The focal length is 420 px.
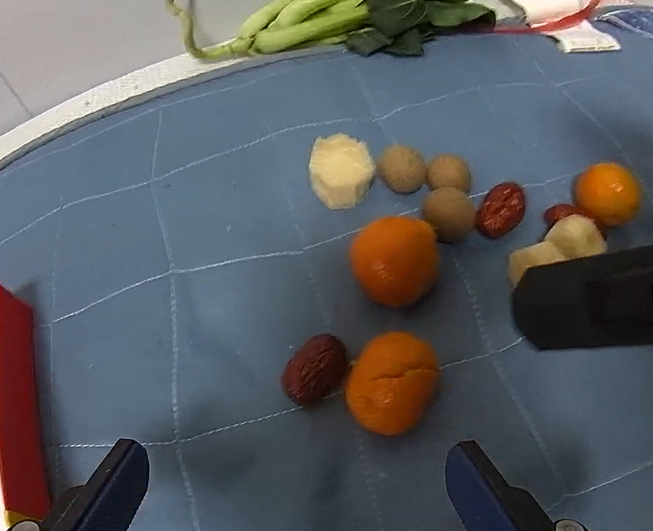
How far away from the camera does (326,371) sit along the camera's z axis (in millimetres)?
140

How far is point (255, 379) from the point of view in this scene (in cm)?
14.9

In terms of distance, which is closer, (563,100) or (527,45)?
(563,100)

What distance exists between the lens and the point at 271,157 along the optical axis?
8.15 inches

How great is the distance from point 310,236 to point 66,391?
0.127m

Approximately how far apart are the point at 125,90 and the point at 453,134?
0.748ft

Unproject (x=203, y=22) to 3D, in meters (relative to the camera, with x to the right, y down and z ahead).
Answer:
(-0.088, -0.191, 0.273)

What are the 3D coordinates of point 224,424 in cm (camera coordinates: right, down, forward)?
(-3.7, 5.7, 14.0)

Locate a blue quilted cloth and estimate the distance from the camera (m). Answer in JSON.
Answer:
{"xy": [258, 312], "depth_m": 0.163}

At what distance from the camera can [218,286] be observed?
171mm

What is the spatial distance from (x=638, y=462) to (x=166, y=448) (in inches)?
6.97

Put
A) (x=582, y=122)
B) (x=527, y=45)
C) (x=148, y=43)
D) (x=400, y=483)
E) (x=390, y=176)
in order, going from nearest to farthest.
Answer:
(x=400, y=483) < (x=390, y=176) < (x=582, y=122) < (x=527, y=45) < (x=148, y=43)

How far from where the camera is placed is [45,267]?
0.609 ft

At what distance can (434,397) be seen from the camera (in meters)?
0.140

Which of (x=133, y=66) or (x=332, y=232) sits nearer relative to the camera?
(x=332, y=232)

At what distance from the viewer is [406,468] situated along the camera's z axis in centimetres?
12.7

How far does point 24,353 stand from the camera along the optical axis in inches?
5.94

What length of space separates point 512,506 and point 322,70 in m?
0.253
